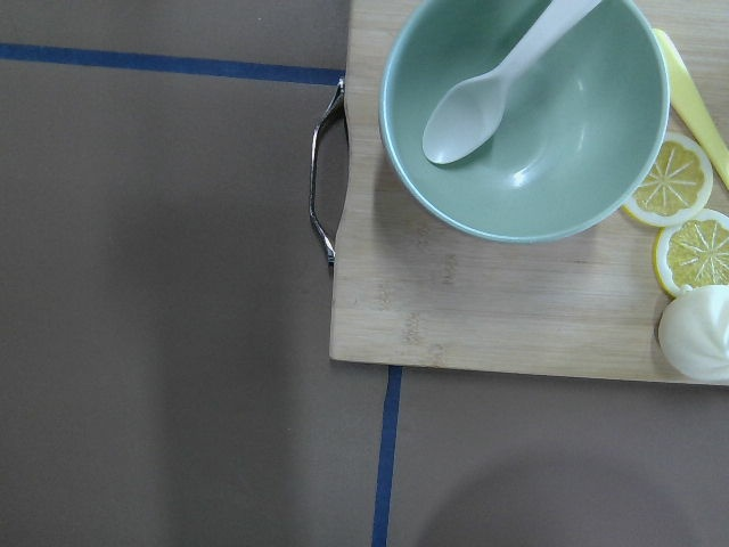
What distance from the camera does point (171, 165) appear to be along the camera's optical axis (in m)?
0.340

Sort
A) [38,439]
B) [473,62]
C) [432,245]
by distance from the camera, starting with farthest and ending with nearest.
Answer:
[38,439] > [432,245] > [473,62]

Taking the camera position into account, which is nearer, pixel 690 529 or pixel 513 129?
pixel 513 129

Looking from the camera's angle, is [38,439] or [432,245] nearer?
[432,245]

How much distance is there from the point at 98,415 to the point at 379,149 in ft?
0.830

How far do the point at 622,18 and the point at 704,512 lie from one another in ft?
1.038

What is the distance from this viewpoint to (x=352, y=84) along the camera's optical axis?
1.054 feet

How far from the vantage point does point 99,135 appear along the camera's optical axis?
0.339m

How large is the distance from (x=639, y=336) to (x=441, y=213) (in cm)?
17.0

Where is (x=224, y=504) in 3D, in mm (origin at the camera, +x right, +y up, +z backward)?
(-94, -155, -351)

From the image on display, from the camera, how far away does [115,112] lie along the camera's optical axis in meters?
0.337

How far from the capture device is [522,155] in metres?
0.301

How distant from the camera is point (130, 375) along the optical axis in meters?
0.348

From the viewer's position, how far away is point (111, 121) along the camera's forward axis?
33.8cm

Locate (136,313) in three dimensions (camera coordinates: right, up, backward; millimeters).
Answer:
(-151, -28, -347)

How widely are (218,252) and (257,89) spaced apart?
0.352 feet

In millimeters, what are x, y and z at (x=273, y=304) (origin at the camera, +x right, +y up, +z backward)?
(-60, -22, -345)

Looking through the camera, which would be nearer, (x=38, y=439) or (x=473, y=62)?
(x=473, y=62)

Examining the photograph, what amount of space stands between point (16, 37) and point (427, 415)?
14.18 inches

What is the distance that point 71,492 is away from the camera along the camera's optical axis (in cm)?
35.1

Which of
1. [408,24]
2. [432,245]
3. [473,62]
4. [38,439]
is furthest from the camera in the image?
[38,439]

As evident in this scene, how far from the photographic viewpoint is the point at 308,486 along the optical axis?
1.153 ft

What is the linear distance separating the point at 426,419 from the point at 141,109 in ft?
0.894
